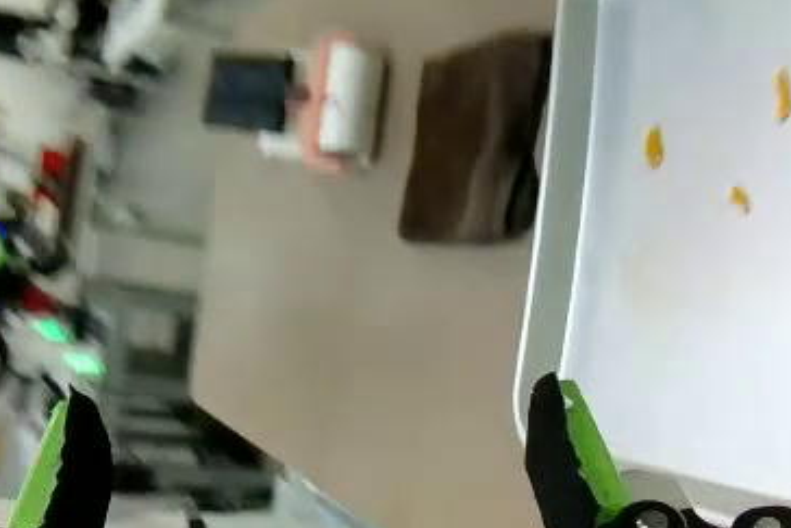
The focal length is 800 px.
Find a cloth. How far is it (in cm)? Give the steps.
Location: (470, 168)
Edge pixels: (464, 243), (484, 40)
Size in the image = sqrt((484 - 464)^2 + (243 - 40)^2) = 204 px
Physical size: about 16.4 cm
Distance from the camera = focal length * physical size / size in the image = 800 * 16.4 / 204 = 64.3 cm
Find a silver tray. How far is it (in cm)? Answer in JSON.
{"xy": [763, 350], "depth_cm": 35.8}
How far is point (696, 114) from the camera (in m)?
0.430
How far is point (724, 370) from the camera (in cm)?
38.0
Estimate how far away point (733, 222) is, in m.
0.393
